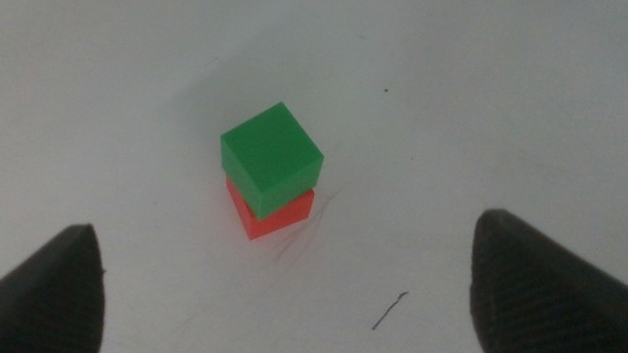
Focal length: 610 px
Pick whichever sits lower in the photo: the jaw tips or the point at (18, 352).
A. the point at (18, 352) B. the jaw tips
A

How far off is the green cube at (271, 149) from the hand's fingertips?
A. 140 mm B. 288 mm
B

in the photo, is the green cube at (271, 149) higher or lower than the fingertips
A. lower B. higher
B

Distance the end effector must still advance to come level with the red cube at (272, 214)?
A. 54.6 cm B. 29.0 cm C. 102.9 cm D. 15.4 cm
B

